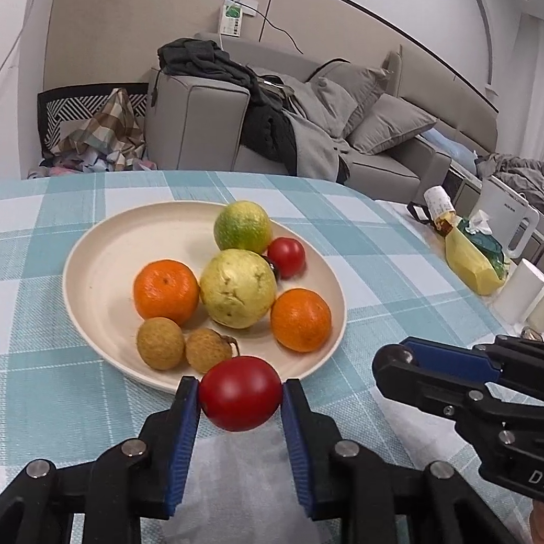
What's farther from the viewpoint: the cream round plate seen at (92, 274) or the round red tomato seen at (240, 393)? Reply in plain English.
Between the cream round plate seen at (92, 274) and the round red tomato seen at (240, 393), the one lying at greater depth is the cream round plate.
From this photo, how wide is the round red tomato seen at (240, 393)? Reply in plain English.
The width of the round red tomato seen at (240, 393) is 31 millimetres.
